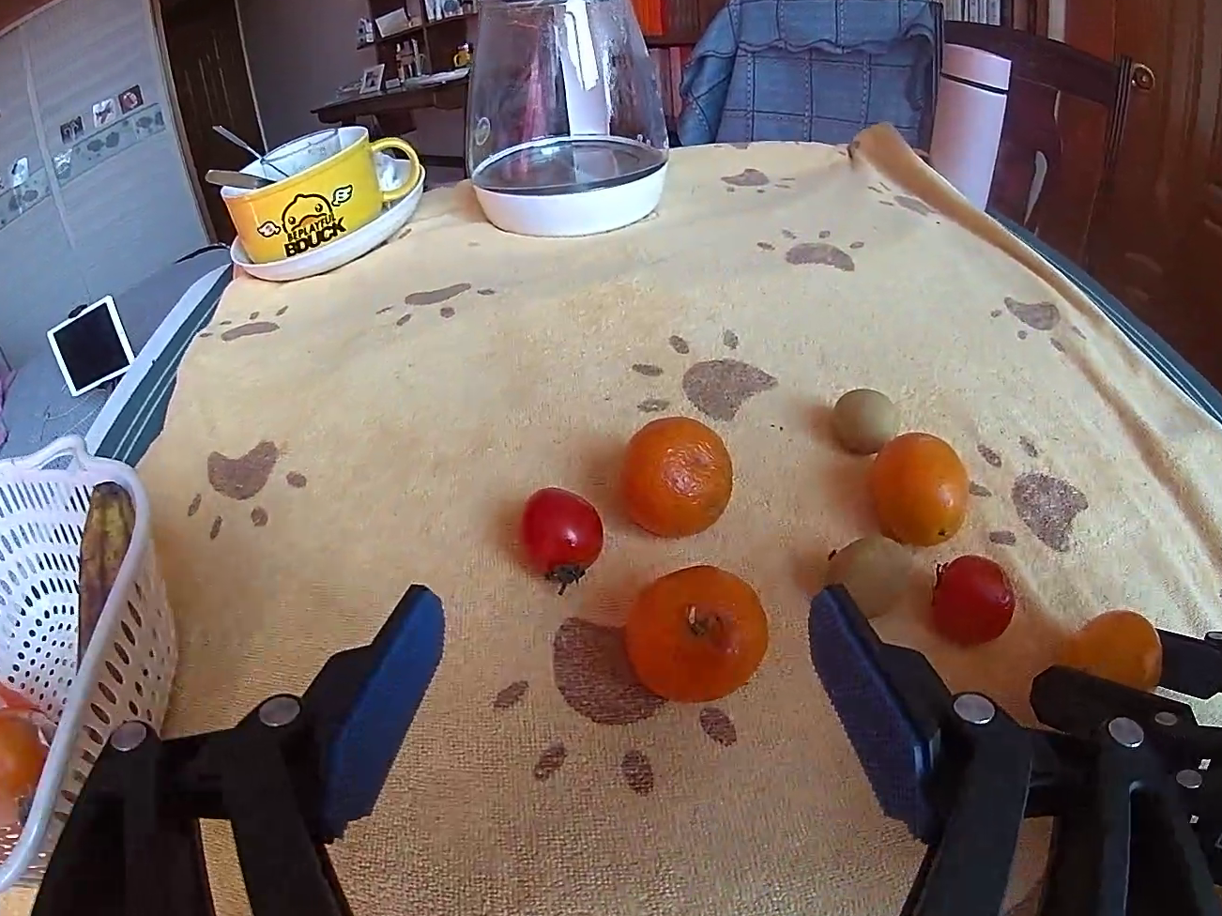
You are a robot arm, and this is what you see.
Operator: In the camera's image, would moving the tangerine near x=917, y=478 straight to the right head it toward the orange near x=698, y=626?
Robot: no
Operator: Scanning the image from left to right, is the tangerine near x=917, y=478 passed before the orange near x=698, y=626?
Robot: no
